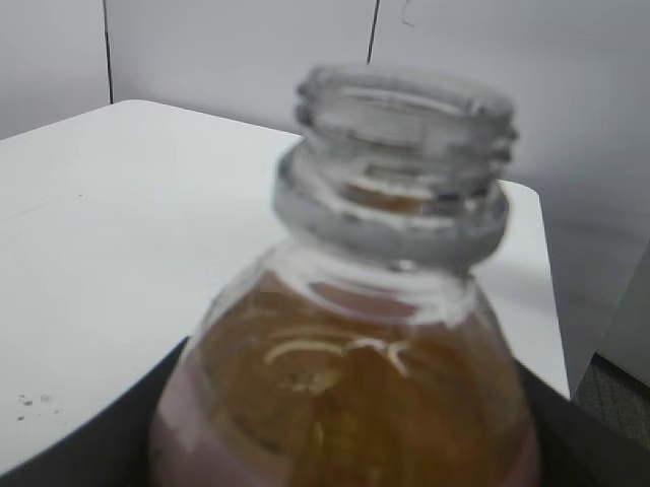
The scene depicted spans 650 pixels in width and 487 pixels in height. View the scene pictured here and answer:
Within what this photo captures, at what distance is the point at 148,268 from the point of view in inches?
13.18

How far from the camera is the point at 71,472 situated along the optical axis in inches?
2.54

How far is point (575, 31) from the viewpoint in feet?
1.56

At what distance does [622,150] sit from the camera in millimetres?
493

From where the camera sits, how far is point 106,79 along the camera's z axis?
2.100 feet

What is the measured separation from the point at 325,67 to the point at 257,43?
0.08 metres

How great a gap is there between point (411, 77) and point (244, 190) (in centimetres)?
22.7

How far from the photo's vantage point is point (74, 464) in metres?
0.07

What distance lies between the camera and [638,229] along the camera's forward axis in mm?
514

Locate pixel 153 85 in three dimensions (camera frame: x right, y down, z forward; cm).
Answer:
(-21.4, -17.7, 62.9)

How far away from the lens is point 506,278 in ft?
1.25

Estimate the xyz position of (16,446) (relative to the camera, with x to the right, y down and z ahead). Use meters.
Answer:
(-0.130, 0.093, 0.213)

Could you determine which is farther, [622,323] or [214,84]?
[622,323]

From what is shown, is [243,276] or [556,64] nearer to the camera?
[243,276]

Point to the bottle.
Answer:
(345,375)

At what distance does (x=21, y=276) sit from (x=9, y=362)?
0.08 m

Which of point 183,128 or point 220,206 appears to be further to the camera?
point 183,128

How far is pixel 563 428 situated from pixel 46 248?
344 millimetres
